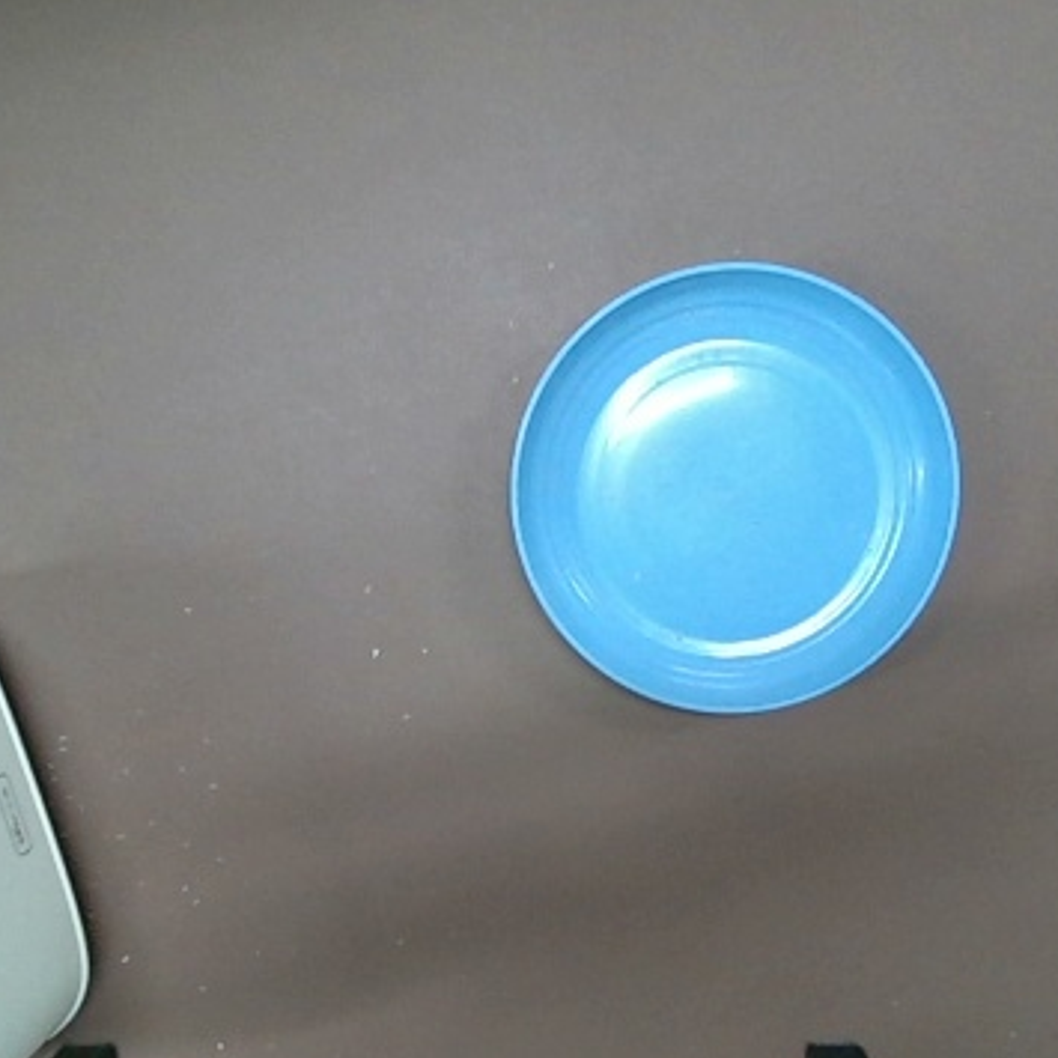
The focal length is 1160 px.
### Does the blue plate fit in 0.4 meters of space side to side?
yes

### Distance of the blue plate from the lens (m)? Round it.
0.52 meters.

